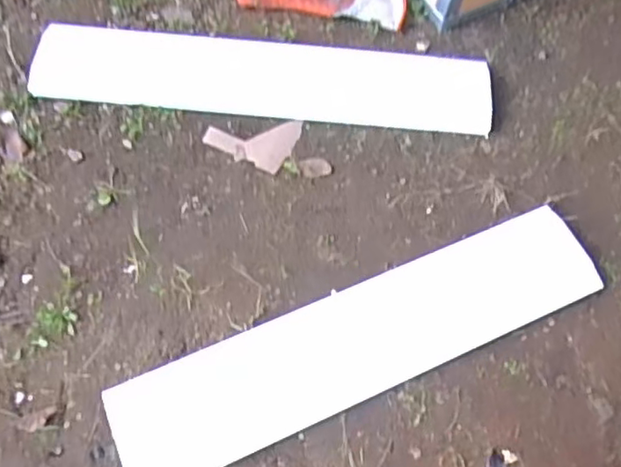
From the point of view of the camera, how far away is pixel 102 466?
1.687 feet

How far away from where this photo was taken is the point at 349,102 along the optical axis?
0.70 m

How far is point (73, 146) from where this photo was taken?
0.66 metres

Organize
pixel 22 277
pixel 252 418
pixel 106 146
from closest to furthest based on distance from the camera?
pixel 252 418 < pixel 22 277 < pixel 106 146

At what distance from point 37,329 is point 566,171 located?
57.4 cm

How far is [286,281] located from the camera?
23.30 inches

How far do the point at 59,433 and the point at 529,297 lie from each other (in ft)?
1.49

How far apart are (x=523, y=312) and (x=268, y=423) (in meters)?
0.26

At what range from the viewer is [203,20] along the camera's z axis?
0.76 meters

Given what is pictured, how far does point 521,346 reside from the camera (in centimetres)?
57.1

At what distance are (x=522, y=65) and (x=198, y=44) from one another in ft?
1.32

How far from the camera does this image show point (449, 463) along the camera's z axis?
1.715 feet

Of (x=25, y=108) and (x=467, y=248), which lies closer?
(x=467, y=248)

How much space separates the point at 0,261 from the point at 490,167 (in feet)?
1.72

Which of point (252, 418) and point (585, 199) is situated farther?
point (585, 199)

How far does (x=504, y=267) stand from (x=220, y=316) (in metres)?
0.29

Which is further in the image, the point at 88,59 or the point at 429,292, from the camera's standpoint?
the point at 88,59

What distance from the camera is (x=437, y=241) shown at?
0.62 meters

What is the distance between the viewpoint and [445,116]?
68.9cm

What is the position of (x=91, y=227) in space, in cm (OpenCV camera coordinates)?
(-22.7, -0.6, 61.6)

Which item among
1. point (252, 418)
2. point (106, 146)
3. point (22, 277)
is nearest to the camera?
point (252, 418)

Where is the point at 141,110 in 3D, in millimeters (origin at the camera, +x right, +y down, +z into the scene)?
(-195, -141, 687)

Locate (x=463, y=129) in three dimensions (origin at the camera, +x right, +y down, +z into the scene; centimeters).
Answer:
(17.5, -11.8, 68.3)
